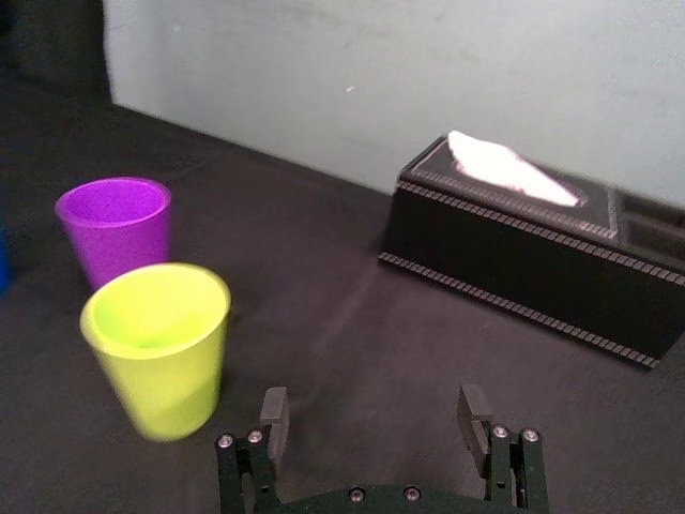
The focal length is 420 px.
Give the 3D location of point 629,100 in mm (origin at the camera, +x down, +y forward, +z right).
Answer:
(-228, 580, 394)

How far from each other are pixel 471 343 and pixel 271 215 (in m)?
0.239

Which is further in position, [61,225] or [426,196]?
[61,225]

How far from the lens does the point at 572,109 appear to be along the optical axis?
616mm

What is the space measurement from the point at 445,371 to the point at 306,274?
14.5 cm

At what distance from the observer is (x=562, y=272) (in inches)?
12.76

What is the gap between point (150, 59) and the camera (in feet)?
2.997

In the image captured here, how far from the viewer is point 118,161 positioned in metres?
0.495

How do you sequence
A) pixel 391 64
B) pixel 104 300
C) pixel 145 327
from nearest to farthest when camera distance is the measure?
pixel 104 300
pixel 145 327
pixel 391 64

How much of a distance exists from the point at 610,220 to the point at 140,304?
0.338 metres

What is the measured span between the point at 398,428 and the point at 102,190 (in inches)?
10.21

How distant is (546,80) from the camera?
61.3 centimetres

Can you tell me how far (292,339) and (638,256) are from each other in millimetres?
252

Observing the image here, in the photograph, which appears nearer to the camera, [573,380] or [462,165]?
[573,380]

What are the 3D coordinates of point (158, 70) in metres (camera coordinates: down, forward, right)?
(-0.425, 0.918, -0.412)

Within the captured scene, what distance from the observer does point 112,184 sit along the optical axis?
299 millimetres

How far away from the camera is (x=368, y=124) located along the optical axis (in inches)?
30.25

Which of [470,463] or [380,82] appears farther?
[380,82]

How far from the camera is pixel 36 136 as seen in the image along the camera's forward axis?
0.518 m

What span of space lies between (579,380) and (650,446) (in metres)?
0.057

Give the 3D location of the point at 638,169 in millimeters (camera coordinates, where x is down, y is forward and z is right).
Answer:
(-139, 616, 431)

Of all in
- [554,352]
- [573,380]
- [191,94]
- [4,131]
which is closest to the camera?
[573,380]

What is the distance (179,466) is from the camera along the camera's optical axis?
0.224 m
